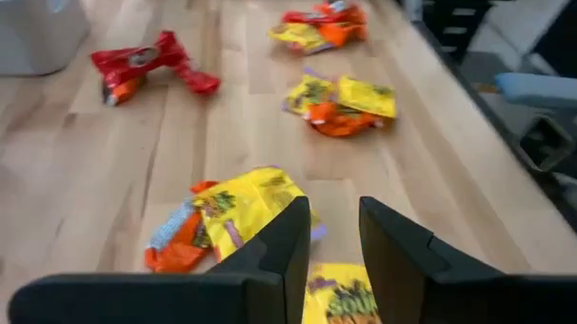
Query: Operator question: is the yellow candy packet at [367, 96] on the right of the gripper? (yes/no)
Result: Yes
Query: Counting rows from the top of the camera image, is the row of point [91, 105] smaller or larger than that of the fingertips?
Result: Smaller
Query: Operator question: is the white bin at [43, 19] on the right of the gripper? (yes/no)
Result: No
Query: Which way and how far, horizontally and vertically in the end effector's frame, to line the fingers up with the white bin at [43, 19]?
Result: Left: 26.8 cm, up: 7.8 cm
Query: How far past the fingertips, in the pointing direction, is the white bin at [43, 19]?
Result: Approx. 22.7 cm
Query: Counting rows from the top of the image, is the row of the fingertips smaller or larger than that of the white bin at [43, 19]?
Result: Larger
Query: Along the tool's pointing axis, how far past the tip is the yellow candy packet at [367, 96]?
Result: Approx. 25.3 cm
